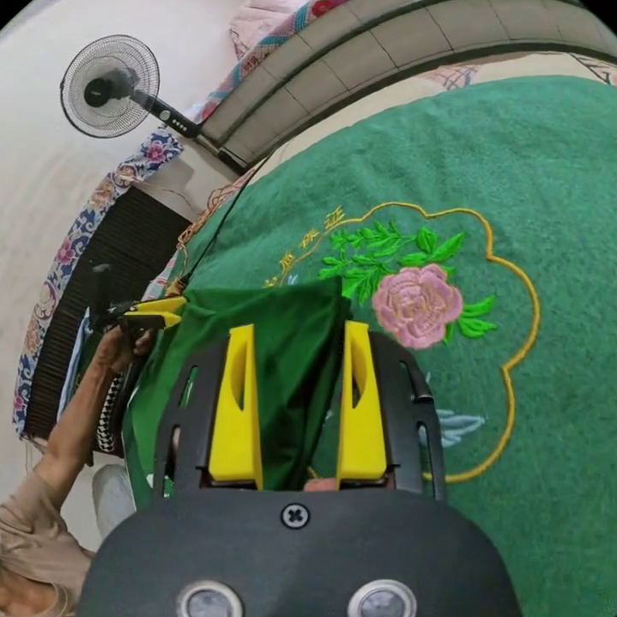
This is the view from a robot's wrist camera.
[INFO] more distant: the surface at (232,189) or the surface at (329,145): surface at (232,189)
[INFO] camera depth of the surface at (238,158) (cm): 146.1
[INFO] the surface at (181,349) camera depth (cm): 48.1
